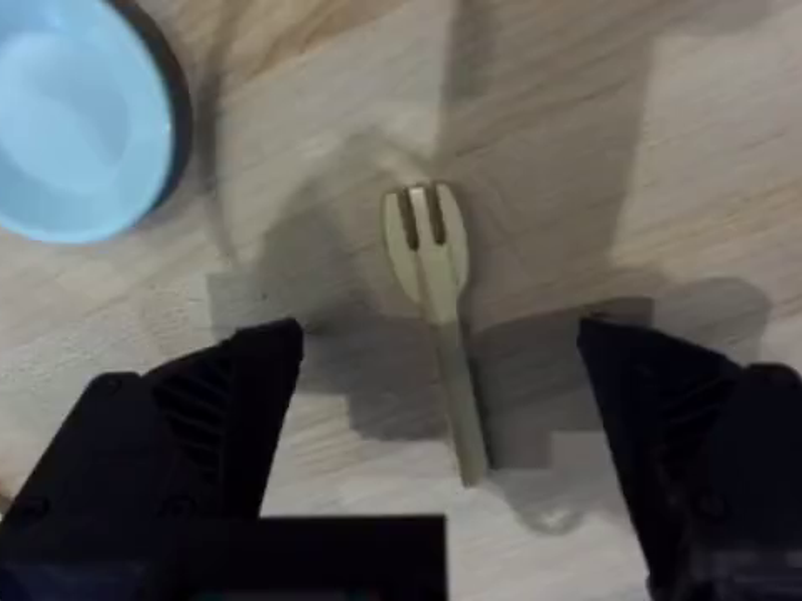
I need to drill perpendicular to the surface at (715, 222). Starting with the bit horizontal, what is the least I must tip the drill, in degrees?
~90°
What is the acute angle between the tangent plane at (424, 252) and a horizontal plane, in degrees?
~3°
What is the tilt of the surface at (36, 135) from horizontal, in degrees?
~1°
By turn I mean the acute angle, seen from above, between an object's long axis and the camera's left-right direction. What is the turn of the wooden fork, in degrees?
~73°
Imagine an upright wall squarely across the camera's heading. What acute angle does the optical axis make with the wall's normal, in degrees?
~67°
